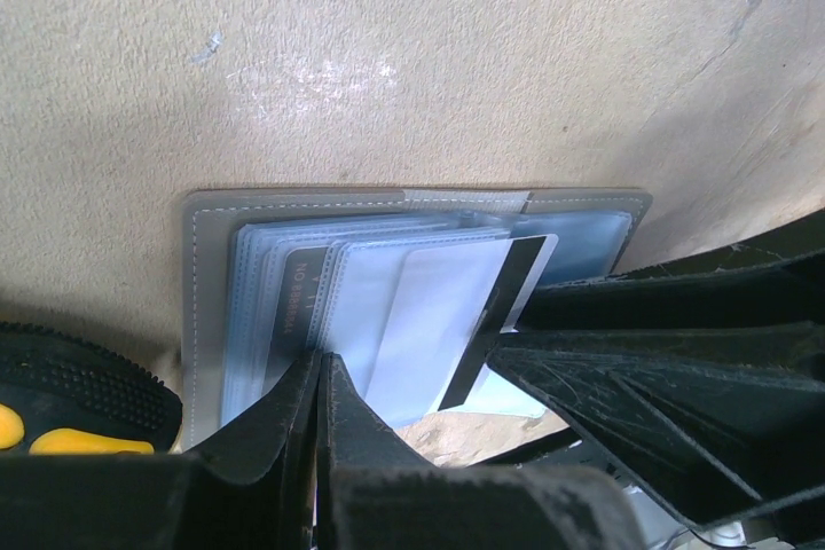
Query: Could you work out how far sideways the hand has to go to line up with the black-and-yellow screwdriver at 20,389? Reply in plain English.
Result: Relative to the jaws, the side-to-side position of the black-and-yellow screwdriver at 20,389 is 6 cm left.
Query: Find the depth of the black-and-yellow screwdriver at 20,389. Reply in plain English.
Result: In camera coordinates, the black-and-yellow screwdriver at 20,389 has a depth of 10 cm.
